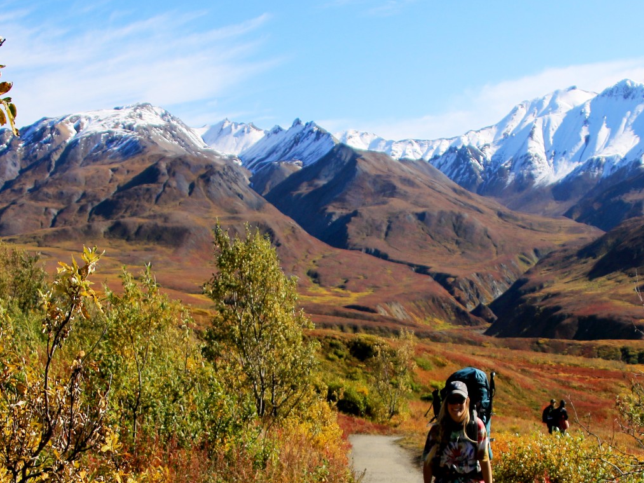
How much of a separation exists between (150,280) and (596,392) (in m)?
54.7

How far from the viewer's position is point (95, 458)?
4388 mm

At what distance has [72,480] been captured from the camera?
3.95 meters

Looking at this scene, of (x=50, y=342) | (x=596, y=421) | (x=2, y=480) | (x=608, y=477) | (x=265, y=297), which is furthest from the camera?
(x=596, y=421)

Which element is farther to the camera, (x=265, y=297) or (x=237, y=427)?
(x=265, y=297)

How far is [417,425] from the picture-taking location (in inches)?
1490

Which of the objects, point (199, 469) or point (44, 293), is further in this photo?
point (199, 469)

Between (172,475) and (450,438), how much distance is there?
432cm

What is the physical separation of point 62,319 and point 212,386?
27.3ft

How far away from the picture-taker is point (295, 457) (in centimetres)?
1158

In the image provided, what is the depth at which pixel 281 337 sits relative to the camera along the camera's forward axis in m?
18.5

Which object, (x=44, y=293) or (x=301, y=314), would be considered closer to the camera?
(x=44, y=293)

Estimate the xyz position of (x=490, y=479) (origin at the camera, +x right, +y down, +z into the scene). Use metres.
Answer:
(1.80, 2.55, 7.48)

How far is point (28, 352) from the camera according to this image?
945cm

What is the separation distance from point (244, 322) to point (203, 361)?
3.07m

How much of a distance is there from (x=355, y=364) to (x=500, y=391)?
15.7 m

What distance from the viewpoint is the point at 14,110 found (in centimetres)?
297

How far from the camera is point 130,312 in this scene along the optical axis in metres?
13.2

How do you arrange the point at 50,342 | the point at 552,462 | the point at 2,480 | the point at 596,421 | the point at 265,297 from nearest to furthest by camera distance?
the point at 2,480, the point at 50,342, the point at 552,462, the point at 265,297, the point at 596,421

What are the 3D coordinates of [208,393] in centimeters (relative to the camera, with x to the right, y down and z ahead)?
(-179, 247, 1194)

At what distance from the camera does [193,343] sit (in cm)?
1744

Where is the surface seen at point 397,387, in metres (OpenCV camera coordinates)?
(4.12, 8.03, 39.29)

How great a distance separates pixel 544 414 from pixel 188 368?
1219 cm
